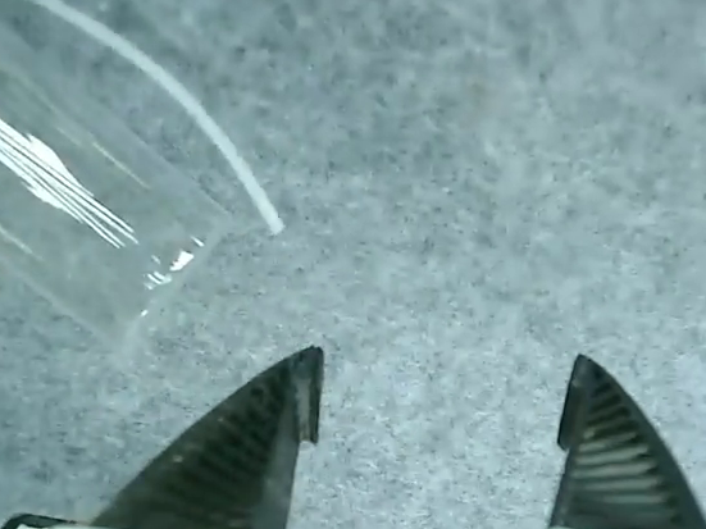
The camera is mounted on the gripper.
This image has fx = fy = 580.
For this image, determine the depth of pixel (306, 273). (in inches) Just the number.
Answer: 6.5
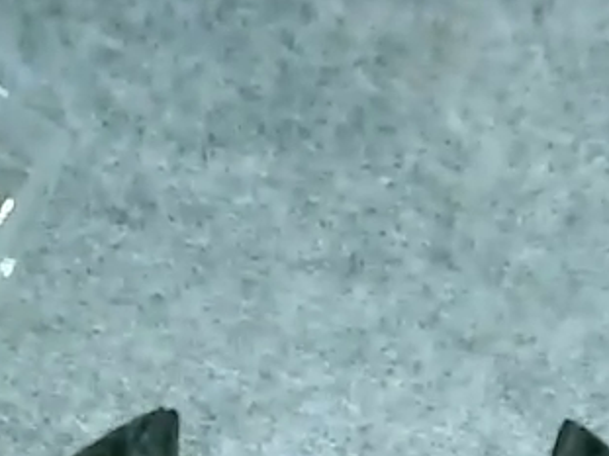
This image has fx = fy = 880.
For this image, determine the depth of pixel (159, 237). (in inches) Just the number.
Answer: 6.3
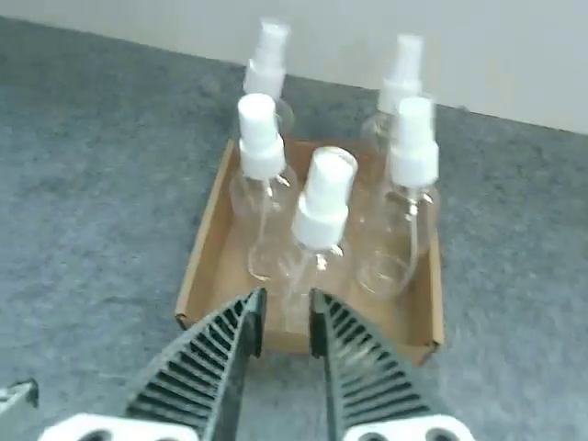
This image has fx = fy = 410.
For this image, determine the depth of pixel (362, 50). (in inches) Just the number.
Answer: 15.6
